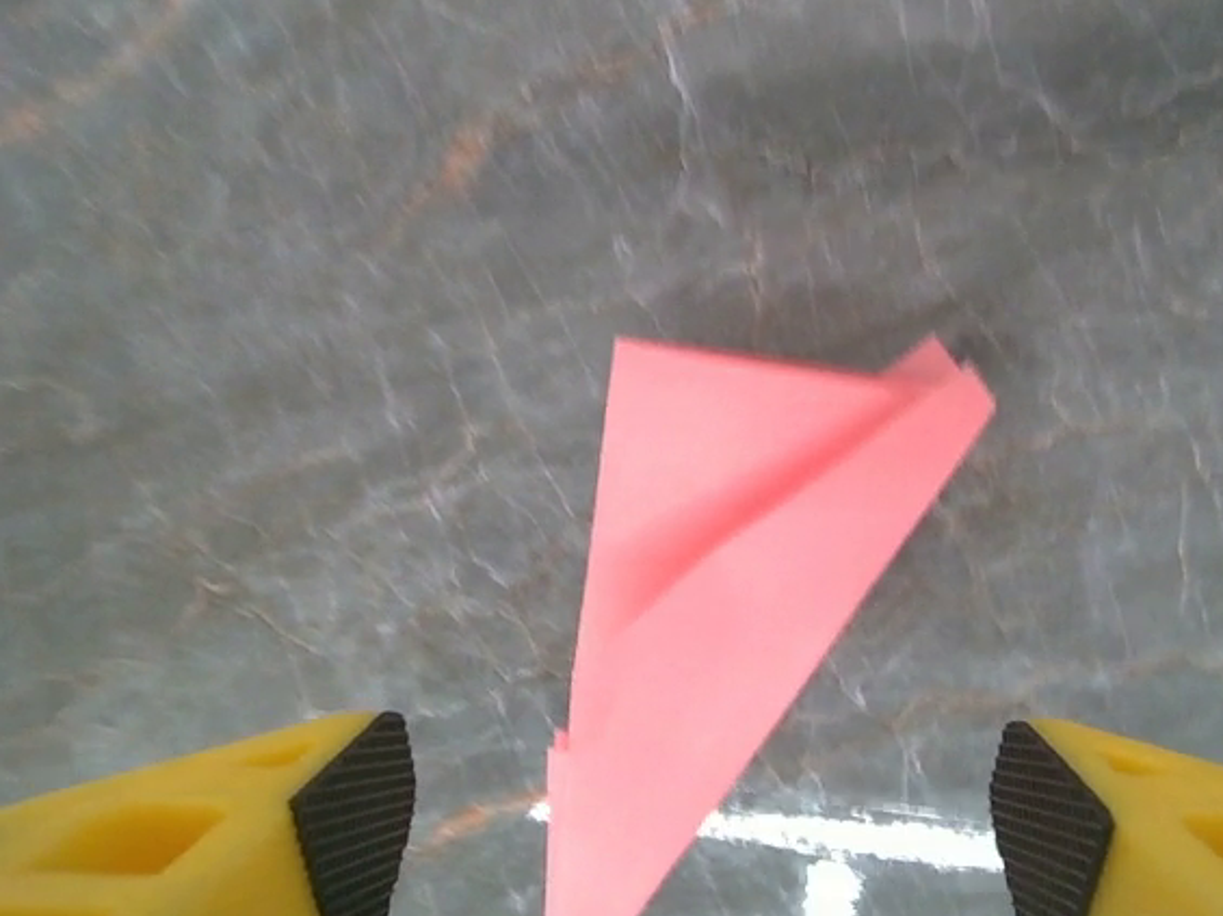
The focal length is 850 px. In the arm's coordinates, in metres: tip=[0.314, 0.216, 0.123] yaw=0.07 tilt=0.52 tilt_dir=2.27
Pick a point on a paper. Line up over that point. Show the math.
Paper: pixel (763, 486)
Going straight down, the gripper lands at: (844, 581)
Offset right in the image ~ -0.019 m
Offset up in the image ~ 0.020 m
Image right, in the arm's axes = (cos(yaw), sin(yaw)) = (cos(0.07), sin(0.07)) = (0.998, 0.070)
Image up, in the arm's axes = (-sin(yaw), cos(yaw)) = (-0.070, 0.998)
Move = offset right * image right + offset up * image up = -0.019 * (0.998, 0.070) + 0.020 * (-0.070, 0.998) = (-0.020, 0.019) m
Goal = tip + move = (0.314, 0.216) + (-0.020, 0.019) = (0.294, 0.235) m
Distance to move = sqrt((-0.020)**2 + 0.019**2) = 0.028 m
Lined up to begin with (within 0.02 m)? 0.028 >= 0.02, so no
